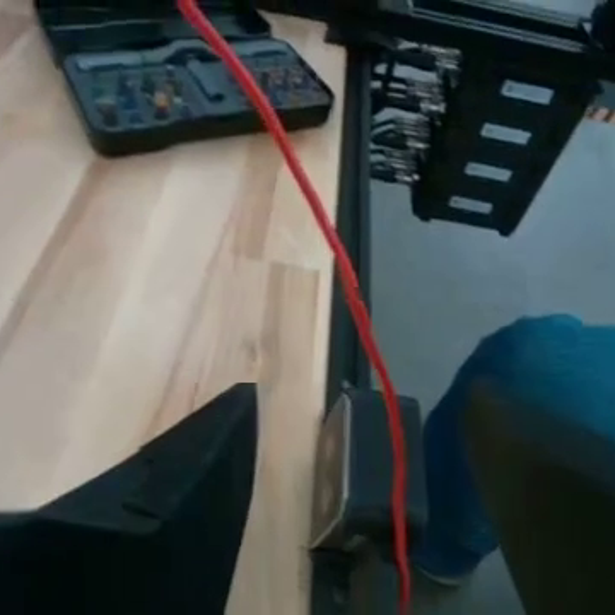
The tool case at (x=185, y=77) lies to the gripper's left.
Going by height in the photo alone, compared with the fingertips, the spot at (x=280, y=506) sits lower.
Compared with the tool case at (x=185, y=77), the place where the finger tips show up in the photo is lower.
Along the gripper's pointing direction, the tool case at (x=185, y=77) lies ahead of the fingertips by 281mm.
